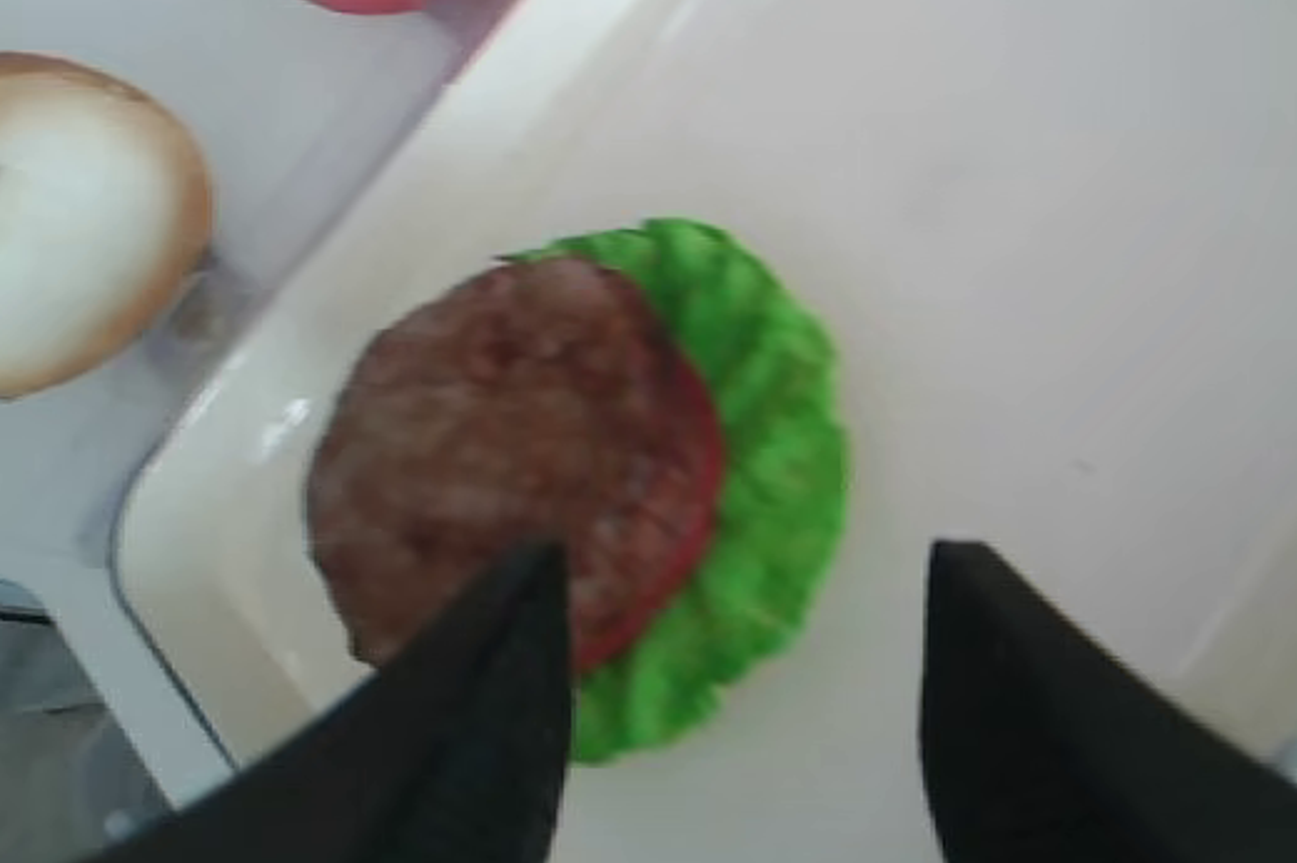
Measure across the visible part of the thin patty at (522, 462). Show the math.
Real size: about 8.7 cm
Edge pixels: (316, 452), (723, 472)
Apparent size = sqrt((723 - 316)^2 + (472 - 452)^2) = 407 px
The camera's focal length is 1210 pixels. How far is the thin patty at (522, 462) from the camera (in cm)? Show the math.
Depth = focal length * real size / apparent size = 1210 * 8.7 / 407 = 25.9 cm
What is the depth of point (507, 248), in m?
0.32
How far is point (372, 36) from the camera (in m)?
0.36
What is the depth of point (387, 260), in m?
0.33
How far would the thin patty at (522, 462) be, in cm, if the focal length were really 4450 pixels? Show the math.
Depth = focal length * real size / apparent size = 4450 * 8.7 / 407 = 95.1 cm
